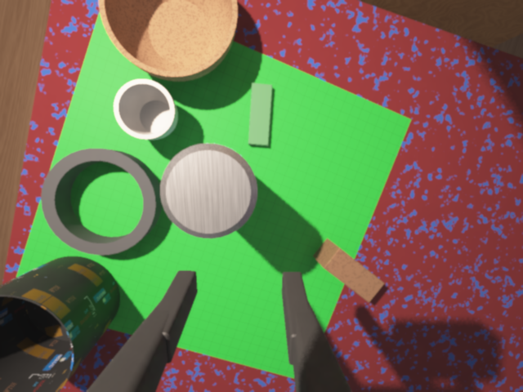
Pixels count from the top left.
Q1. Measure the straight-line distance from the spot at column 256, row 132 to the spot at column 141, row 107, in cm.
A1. ~11 centimetres

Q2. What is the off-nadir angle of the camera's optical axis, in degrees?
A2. ~9 degrees

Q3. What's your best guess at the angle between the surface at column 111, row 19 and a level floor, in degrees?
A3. ~85 degrees

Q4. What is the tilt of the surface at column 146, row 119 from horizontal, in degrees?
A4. ~0 degrees

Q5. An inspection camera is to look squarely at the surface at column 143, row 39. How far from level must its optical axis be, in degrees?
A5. ~49 degrees

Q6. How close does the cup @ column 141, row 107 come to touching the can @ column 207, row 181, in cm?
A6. ~3 centimetres

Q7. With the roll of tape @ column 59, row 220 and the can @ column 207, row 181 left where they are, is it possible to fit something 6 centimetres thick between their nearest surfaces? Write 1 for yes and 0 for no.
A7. 0

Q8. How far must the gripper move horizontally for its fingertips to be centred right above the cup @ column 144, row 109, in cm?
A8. ~12 centimetres

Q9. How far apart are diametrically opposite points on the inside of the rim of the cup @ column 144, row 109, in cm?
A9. ~4 centimetres

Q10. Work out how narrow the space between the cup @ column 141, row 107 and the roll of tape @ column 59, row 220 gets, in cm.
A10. ~2 centimetres

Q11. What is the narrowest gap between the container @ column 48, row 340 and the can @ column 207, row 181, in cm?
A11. ~12 centimetres

